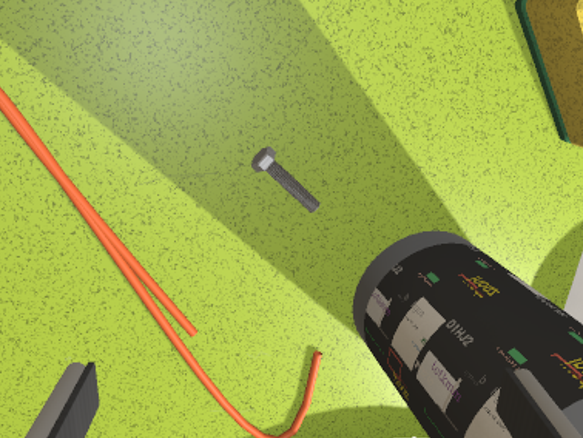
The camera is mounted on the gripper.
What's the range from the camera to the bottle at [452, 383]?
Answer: about 192 millimetres
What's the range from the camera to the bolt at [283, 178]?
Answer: about 232 millimetres
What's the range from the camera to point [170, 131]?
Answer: about 222 millimetres
